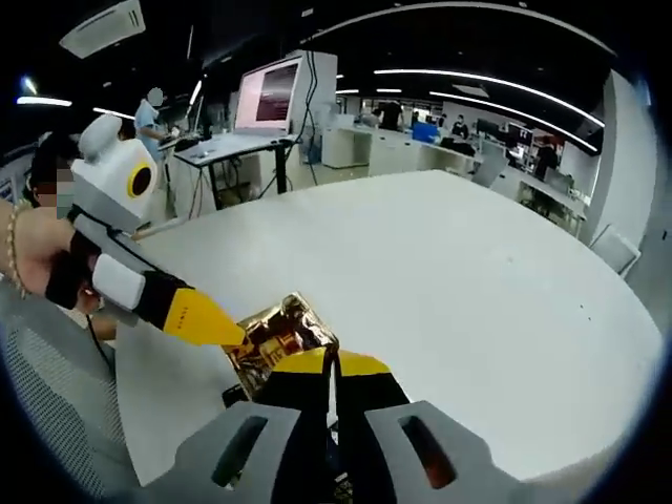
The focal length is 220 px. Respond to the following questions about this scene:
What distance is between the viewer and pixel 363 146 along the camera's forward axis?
134.33 inches

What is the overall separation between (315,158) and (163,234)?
3526 mm

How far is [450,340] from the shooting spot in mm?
199

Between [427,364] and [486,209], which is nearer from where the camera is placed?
[427,364]

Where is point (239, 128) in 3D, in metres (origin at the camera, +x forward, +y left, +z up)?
(0.631, 0.318, 0.429)

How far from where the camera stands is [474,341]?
194 mm

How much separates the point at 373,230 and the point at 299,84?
42.2 cm

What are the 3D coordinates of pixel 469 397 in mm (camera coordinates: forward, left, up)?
(142, -125, -132)

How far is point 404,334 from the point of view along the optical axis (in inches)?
8.25

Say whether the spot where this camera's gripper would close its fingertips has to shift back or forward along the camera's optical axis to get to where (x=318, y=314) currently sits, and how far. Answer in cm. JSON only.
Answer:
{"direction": "forward", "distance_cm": 10.3}

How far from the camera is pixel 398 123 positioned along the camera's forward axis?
3.625 metres

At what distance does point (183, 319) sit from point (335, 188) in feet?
1.731

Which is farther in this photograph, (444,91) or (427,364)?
(444,91)

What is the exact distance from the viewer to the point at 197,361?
0.167 metres

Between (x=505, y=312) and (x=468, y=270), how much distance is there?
95mm

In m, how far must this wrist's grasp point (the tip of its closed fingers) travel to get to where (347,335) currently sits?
0.085

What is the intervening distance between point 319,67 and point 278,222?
443.3cm

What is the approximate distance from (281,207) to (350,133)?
3325 millimetres

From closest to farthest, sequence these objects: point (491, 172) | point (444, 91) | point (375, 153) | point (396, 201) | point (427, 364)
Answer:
point (427, 364), point (396, 201), point (491, 172), point (375, 153), point (444, 91)

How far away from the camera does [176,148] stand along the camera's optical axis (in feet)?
1.716

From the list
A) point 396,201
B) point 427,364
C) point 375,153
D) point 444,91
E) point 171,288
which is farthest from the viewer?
point 444,91

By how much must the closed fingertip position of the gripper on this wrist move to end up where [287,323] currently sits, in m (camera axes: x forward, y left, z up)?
(0.005, 0.040, 0.011)

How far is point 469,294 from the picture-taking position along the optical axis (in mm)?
256

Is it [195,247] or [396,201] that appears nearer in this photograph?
[195,247]

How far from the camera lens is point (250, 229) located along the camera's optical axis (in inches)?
14.89

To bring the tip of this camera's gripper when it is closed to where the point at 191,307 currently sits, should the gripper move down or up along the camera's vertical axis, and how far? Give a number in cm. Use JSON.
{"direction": "up", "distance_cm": 2.6}

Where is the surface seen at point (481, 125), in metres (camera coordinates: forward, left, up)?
(3.465, -3.266, 2.809)
